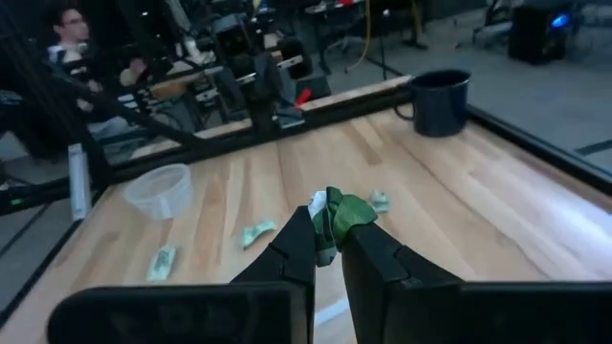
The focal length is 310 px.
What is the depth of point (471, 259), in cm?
31.4
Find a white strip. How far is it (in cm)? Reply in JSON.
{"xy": [332, 311], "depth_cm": 30.0}
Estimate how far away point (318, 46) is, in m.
3.50
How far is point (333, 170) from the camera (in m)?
0.51
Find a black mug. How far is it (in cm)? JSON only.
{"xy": [438, 87], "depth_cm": 54.0}
